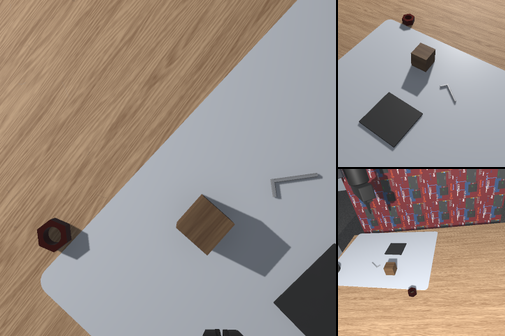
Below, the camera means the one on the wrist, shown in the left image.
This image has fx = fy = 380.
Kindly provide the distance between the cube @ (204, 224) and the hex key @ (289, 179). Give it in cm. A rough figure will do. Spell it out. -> twelve centimetres
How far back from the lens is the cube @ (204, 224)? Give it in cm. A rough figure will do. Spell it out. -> thirty-nine centimetres
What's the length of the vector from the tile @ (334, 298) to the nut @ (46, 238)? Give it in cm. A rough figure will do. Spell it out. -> thirty-three centimetres
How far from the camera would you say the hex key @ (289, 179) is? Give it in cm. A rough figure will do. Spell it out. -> forty-three centimetres
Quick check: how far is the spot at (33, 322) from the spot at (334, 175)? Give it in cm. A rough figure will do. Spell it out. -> thirty-nine centimetres
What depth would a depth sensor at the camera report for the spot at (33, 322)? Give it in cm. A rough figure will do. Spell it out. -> forty-four centimetres
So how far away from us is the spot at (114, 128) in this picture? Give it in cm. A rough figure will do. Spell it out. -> forty-four centimetres
